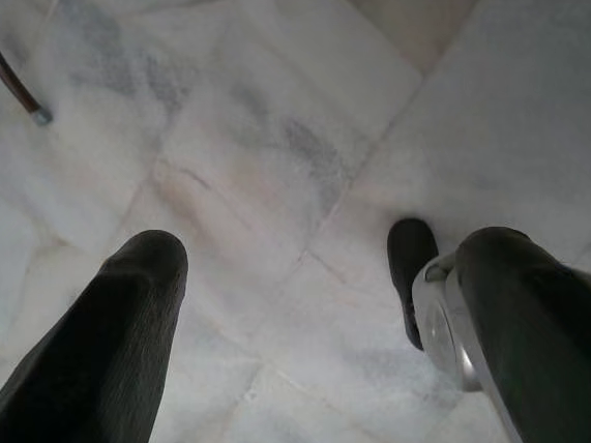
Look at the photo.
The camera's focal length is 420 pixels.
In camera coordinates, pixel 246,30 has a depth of 0.606 m.
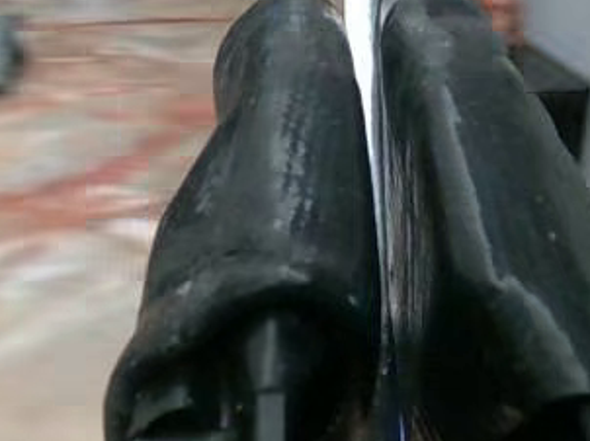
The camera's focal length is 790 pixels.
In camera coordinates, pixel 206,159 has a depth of 0.072 m.
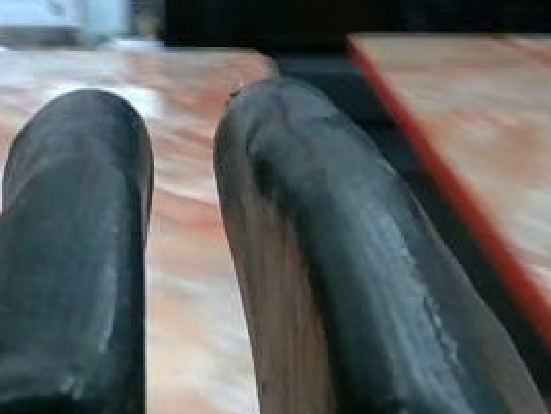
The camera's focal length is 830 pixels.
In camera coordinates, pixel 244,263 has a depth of 0.088 m.
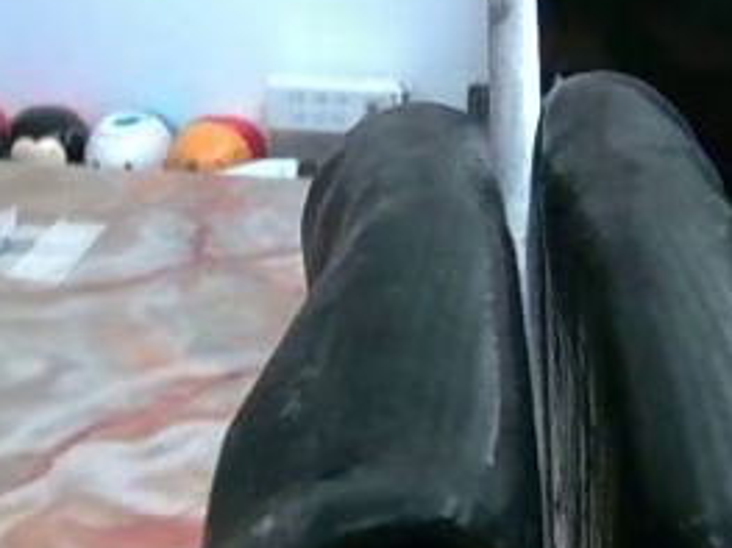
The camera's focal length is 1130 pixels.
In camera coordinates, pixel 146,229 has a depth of 0.775 m.
